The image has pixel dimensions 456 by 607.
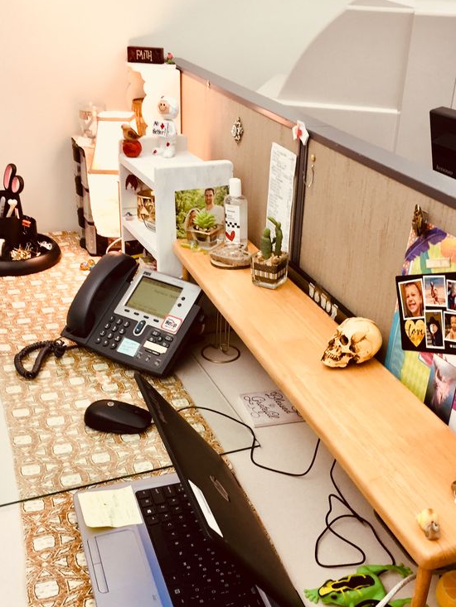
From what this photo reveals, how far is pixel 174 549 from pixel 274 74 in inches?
73.8

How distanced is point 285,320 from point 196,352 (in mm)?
398

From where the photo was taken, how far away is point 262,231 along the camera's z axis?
1.59 meters

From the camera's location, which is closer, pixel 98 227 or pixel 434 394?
pixel 434 394

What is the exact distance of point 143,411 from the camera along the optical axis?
1.34 meters

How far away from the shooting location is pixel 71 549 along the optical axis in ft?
3.42

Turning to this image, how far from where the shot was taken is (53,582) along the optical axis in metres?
0.98

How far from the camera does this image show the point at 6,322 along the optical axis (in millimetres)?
1697

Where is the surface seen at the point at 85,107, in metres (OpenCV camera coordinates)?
(-0.46, -0.63, 2.18)

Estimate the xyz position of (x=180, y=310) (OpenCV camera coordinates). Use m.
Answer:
(-0.11, 0.02, 1.55)

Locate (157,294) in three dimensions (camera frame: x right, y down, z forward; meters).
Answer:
(-0.17, -0.02, 1.59)

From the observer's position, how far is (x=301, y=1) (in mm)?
2357

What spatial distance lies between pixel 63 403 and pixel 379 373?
68 centimetres

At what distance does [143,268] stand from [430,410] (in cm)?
88

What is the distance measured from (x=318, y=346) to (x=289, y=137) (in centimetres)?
47

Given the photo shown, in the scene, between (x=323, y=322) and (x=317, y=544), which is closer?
(x=317, y=544)

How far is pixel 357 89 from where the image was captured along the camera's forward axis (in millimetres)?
1939

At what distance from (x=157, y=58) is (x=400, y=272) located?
4.41 ft

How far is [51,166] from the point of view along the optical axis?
2229 mm

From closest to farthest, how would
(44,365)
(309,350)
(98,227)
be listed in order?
(309,350) → (44,365) → (98,227)

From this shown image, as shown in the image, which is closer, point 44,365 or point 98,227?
point 44,365

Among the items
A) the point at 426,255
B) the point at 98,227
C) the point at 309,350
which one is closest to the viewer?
the point at 426,255

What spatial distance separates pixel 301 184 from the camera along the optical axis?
1385 mm
